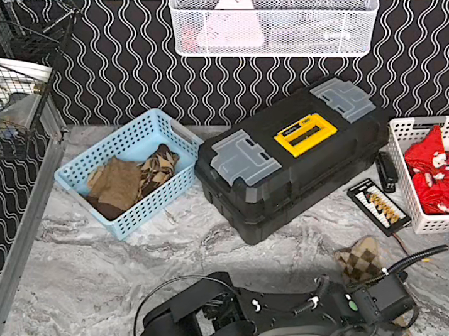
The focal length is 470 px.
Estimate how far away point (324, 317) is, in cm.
61.0
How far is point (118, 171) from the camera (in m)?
1.027
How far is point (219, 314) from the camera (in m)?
0.551
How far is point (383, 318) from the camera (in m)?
0.694
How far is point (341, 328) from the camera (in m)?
0.624
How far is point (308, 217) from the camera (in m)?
1.056
